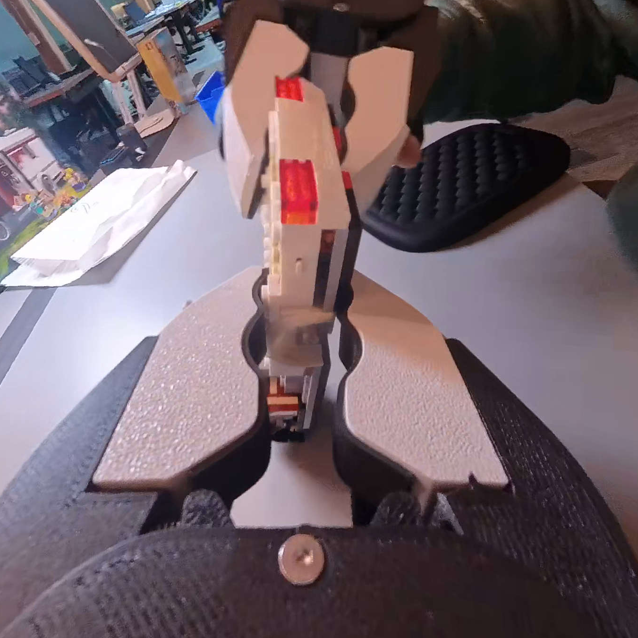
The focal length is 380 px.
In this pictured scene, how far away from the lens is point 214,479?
0.068 m

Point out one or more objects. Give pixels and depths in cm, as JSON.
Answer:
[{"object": "white paper bag", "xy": [106, 218], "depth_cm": 49.0}, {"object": "partly built lego model", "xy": [307, 238], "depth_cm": 9.3}, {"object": "black padded mat", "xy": [464, 184], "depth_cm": 32.3}, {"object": "grey table", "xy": [489, 336], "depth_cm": 24.6}]

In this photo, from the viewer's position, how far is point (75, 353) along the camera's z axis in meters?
0.367

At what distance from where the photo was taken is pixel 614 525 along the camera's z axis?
0.062 meters

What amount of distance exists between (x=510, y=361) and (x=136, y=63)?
123.0cm

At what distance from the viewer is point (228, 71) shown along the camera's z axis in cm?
15.1

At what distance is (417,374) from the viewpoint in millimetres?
86

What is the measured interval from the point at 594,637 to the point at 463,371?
47 millimetres

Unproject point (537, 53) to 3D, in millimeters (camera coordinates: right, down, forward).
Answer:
(151, -187, 262)

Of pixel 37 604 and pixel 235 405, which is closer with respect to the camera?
pixel 37 604

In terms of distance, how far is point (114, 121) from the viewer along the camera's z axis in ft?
12.207

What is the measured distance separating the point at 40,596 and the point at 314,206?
82 mm

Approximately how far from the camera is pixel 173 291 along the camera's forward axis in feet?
1.269

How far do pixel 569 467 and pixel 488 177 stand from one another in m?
0.308

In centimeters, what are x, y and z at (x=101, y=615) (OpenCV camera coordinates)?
(-2.6, 3.4, 4.6)

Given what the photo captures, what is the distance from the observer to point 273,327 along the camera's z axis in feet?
0.378

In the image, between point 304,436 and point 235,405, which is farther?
point 304,436

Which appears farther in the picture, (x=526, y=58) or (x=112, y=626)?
(x=526, y=58)
